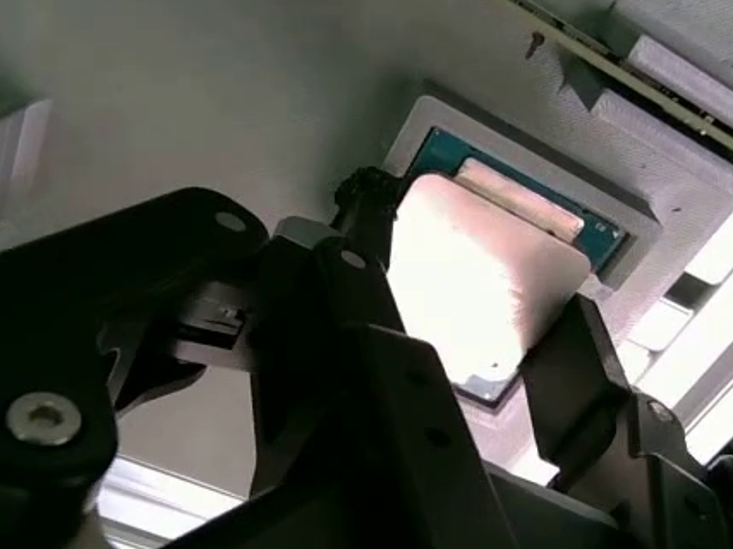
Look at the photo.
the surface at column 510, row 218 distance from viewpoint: 13.8 cm
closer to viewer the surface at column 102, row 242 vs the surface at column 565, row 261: the surface at column 102, row 242
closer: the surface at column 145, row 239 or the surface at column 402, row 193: the surface at column 145, row 239
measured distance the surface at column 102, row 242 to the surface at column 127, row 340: 1.4 cm
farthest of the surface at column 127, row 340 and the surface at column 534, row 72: the surface at column 534, row 72
